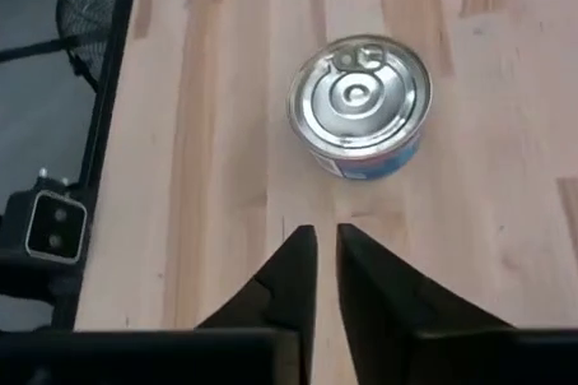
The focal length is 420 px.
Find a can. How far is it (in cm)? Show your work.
Location: (359, 98)
Edge pixels: (309, 147), (422, 62)
Size in the image = sqrt((422 - 309)**2 + (147 - 62)**2) = 141 px
Actual size ~ 8.3 cm
Depth = focal length * actual size / size in the image = 420 * 8.3 / 141 = 24.7 cm
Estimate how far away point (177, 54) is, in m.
0.357
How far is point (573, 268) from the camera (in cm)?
22.1
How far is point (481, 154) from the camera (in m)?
0.257
